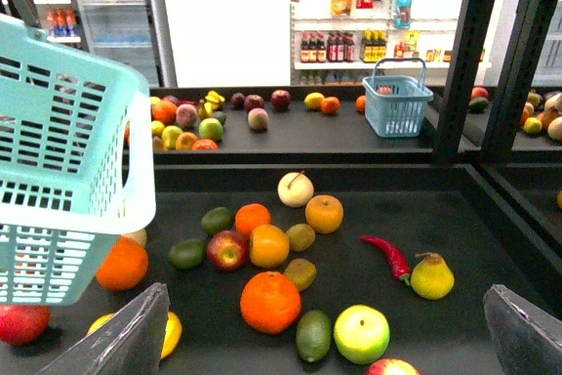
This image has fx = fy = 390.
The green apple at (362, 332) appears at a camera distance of 56 cm.
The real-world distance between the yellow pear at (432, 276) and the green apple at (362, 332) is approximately 19 cm.
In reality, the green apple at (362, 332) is 8 cm wide.
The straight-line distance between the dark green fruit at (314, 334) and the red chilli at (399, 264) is 26 cm.
